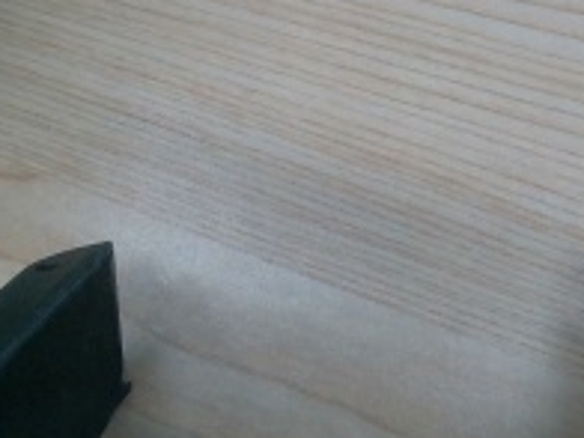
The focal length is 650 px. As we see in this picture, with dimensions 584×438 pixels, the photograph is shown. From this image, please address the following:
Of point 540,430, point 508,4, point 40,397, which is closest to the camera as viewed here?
point 40,397

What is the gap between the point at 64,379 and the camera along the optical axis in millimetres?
72

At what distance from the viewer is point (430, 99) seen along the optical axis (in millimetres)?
129

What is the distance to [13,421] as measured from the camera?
61 millimetres

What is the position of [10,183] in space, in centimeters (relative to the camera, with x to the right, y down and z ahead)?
(-5.2, -0.6, 12.1)

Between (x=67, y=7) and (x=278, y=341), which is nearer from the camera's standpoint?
(x=278, y=341)

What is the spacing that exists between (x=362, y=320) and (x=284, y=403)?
0.73 inches

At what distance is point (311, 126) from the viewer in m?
0.13

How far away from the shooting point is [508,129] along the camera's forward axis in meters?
0.12

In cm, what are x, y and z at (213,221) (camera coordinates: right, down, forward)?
(-1.4, 0.1, 11.6)

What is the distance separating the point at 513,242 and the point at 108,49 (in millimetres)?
90

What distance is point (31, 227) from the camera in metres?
0.12

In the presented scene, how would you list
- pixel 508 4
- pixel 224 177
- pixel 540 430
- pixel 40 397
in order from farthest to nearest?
1. pixel 508 4
2. pixel 224 177
3. pixel 540 430
4. pixel 40 397

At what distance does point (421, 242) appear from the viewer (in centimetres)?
11.3

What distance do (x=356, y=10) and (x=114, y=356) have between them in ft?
0.30

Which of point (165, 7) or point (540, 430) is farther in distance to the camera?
point (165, 7)

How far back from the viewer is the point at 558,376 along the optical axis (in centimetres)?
10.0

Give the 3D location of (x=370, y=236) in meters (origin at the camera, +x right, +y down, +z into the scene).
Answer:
(0.014, 0.003, 0.114)

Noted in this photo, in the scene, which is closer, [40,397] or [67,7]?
[40,397]

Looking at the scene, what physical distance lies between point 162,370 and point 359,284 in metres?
0.04

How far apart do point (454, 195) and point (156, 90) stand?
0.06m

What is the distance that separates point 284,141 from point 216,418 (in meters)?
0.05

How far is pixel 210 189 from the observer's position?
0.12m
